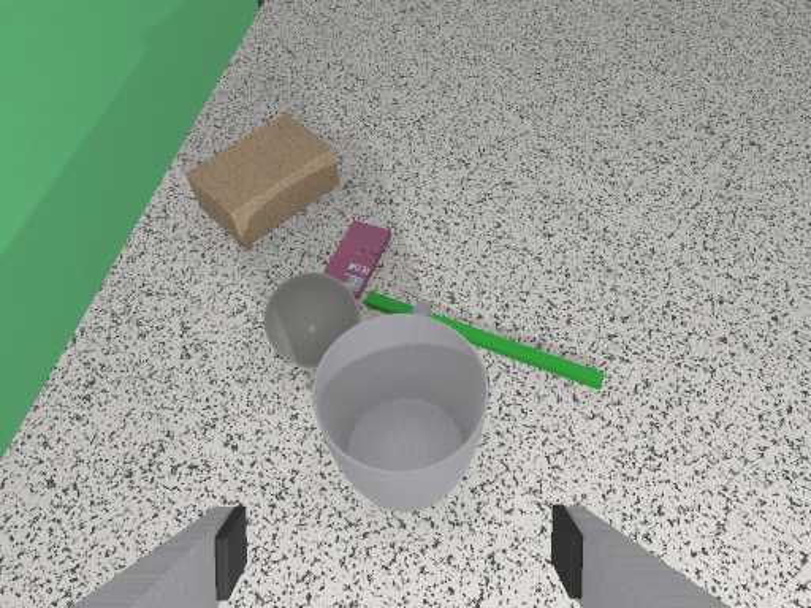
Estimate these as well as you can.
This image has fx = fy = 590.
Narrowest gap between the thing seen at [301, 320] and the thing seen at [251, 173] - 8.3 cm
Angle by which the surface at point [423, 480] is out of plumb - 1 degree
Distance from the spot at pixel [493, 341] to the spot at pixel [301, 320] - 14.0 cm
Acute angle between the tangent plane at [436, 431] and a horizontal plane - 0 degrees
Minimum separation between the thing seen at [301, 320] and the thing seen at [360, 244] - 1.8 cm
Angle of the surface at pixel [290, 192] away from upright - 0 degrees
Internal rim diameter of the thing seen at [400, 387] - 8.9 cm
